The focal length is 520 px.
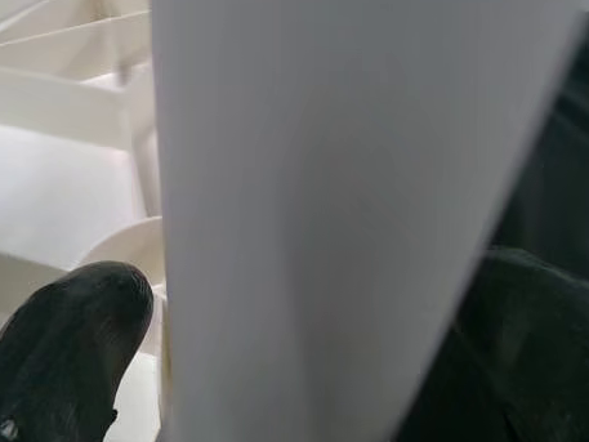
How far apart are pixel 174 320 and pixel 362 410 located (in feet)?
0.094

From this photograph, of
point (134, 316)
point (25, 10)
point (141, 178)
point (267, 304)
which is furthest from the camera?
point (25, 10)

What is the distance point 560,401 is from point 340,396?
2.8 cm

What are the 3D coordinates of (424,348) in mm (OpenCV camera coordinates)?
(18, 17, 72)

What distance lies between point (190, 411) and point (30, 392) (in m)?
0.027

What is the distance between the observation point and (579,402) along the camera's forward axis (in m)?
0.068

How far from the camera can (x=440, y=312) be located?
0.229 feet

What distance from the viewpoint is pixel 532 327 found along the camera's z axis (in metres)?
0.076

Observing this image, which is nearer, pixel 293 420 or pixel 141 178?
pixel 293 420

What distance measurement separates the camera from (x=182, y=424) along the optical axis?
0.083 m

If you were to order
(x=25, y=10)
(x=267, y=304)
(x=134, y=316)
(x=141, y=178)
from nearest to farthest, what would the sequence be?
(x=267, y=304) < (x=134, y=316) < (x=141, y=178) < (x=25, y=10)

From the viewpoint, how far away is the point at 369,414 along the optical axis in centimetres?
7.2

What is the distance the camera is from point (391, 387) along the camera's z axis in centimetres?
7.2

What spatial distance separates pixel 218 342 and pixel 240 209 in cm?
2.0

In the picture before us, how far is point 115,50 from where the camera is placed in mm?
329

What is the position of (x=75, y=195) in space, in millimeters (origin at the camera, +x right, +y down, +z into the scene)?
(-93, -11, 214)

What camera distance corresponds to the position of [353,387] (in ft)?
0.221

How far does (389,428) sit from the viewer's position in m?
0.079

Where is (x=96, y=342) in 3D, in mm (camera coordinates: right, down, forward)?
(-28, 17, 70)

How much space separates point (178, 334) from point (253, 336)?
0.053 feet

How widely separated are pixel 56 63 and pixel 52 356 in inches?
11.29

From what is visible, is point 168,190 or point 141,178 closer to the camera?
point 168,190

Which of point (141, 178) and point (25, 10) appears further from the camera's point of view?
point (25, 10)
